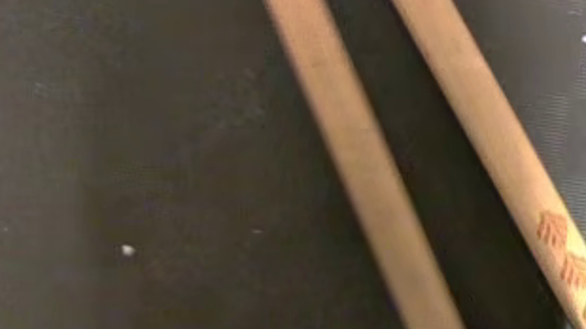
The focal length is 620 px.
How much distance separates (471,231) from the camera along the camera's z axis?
0.299 ft

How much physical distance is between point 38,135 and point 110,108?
12mm

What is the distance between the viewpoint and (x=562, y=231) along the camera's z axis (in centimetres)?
8.7

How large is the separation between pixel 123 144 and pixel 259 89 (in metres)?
0.023

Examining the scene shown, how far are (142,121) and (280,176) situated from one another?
0.023 meters

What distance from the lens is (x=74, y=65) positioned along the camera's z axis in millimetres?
100

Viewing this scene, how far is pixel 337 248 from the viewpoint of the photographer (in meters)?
0.094

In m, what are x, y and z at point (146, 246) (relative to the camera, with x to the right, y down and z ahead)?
(-0.022, 0.013, 0.099)

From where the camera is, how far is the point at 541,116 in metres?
0.087

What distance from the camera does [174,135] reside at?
0.098 metres

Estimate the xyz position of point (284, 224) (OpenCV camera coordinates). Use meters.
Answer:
(-0.001, 0.009, 0.095)

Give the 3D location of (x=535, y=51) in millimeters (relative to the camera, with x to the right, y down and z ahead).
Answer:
(36, -17, 87)

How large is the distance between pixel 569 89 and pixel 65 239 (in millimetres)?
80

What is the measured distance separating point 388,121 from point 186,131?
0.031 metres

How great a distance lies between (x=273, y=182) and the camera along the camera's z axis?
0.095 metres

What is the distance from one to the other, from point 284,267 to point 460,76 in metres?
0.039

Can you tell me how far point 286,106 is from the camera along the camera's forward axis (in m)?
0.094

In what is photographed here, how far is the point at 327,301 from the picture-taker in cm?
9.5
